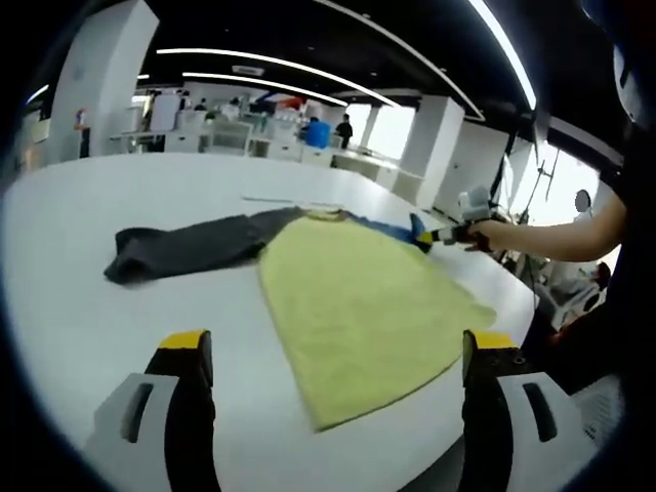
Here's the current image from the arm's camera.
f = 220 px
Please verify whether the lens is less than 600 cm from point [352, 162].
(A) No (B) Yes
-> B
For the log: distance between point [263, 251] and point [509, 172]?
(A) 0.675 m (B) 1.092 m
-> B
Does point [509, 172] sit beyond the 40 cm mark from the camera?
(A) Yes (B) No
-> A
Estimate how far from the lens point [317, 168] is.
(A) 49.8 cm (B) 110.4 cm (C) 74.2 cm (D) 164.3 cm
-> B
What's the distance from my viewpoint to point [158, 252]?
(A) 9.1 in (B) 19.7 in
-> A
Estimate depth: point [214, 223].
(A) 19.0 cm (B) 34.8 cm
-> B
